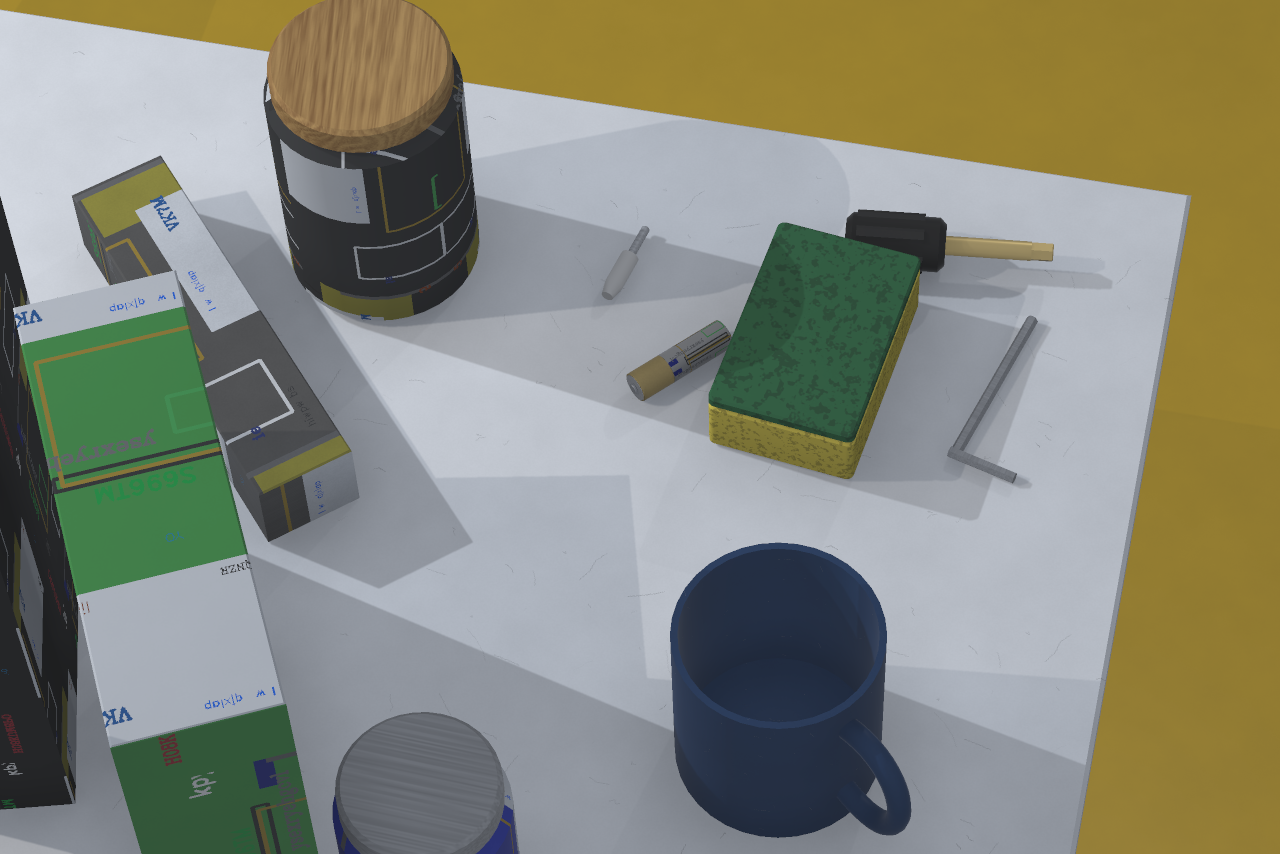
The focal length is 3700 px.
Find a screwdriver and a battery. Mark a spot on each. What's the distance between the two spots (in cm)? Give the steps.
Screwdriver: pixel (934, 239), depth ~ 168.1 cm
Battery: pixel (679, 360), depth ~ 166.2 cm
Difference across the image ~ 12.8 cm
Depth difference = 168.1 - 166.2 = 1.9 cm
Distance = sqrt(difference across the image**2 + depth difference**2) = sqrt(12.8**2 + 1.9**2) = 12.9 cm
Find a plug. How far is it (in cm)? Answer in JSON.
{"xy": [623, 267], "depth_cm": 169.8}
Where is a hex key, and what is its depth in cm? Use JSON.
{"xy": [985, 404], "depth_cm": 165.4}
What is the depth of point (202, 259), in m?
1.669
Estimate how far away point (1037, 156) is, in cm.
263.6
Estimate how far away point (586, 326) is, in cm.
169.0
